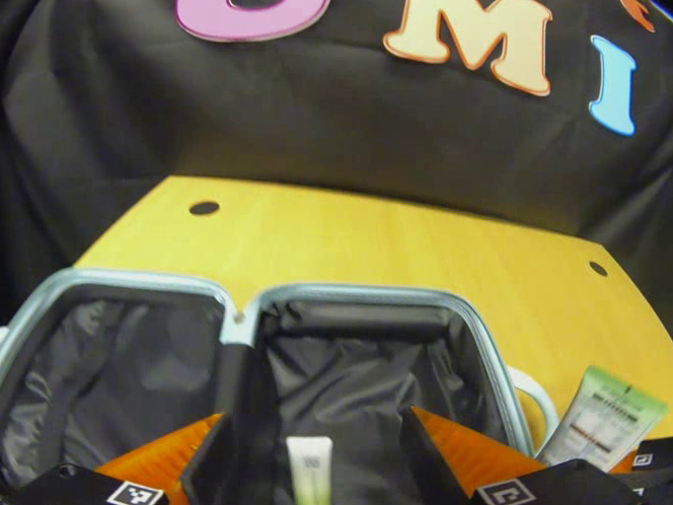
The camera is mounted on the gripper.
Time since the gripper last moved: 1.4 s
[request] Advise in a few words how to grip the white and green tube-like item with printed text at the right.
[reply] Pinch gently, without squeezing it
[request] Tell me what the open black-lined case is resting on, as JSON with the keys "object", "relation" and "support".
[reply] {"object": "open black-lined case", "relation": "on", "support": "yellow wooden table"}
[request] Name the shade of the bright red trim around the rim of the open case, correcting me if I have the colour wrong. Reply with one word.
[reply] Blue
[request] From the camera, how far is the spot at 432,51?
[reply] Maybe 17.4 inches.
[request] how far away is the spot at 349,177 from the camera in this shot
[reply] Approximately 24.9 inches.
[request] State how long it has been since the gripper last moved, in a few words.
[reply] 1.4 seconds
[request] What's the distance from my viewpoint to the spot at 380,235?
[reply] It's 22.2 inches away.
